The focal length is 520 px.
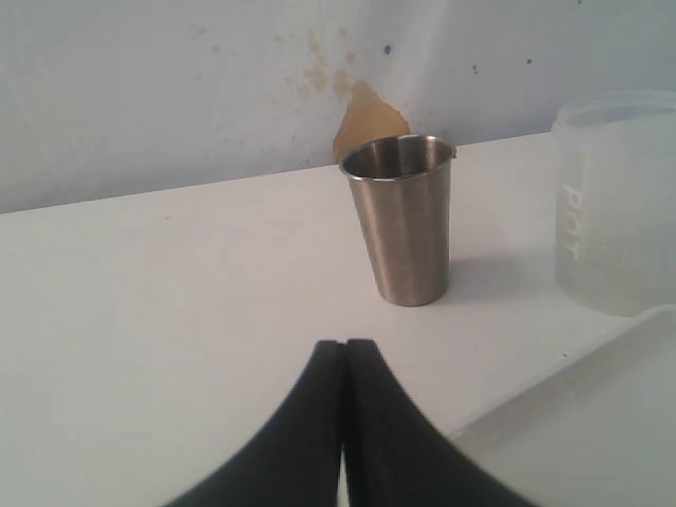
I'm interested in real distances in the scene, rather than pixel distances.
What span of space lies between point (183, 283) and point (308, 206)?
0.185 meters

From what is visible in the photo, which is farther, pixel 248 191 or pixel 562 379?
pixel 248 191

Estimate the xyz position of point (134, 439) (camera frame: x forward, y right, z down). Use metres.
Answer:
(0.365, -0.140, 0.146)

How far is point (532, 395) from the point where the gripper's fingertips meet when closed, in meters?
0.270

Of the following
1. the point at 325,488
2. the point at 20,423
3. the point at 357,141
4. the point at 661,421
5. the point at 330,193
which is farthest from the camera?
the point at 357,141

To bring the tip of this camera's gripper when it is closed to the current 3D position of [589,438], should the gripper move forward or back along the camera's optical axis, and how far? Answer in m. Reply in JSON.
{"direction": "forward", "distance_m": 0.191}

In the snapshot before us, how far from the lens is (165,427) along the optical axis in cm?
37.1

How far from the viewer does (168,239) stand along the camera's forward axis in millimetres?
627

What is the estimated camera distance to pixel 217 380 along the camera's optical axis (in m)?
0.403

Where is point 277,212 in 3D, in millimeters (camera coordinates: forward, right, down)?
(644, -73, -22)

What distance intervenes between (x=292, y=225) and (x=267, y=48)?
269 millimetres

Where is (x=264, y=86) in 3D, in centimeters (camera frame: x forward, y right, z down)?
(74.2, -10.2, -20.5)

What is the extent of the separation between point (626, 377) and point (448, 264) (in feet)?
0.508

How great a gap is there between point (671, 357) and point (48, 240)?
2.243 feet

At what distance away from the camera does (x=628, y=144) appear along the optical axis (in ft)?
1.108

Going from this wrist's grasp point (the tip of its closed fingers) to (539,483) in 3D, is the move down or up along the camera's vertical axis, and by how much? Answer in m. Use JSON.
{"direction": "down", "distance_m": 0.109}

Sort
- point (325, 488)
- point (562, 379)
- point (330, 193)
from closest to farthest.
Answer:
1. point (325, 488)
2. point (562, 379)
3. point (330, 193)

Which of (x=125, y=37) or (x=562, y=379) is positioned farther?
(x=125, y=37)

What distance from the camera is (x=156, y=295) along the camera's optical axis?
523mm

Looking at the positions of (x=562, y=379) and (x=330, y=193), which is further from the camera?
(x=330, y=193)

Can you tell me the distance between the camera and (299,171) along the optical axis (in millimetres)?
753

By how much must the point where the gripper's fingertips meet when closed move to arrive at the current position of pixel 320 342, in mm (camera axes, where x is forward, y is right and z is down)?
(286, -14, 56)

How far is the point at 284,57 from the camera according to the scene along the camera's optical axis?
72.2cm

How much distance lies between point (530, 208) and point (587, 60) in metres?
0.289

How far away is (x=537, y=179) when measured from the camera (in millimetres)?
613

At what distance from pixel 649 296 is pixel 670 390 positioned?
0.072 metres

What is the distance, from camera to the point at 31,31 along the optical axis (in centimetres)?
70.2
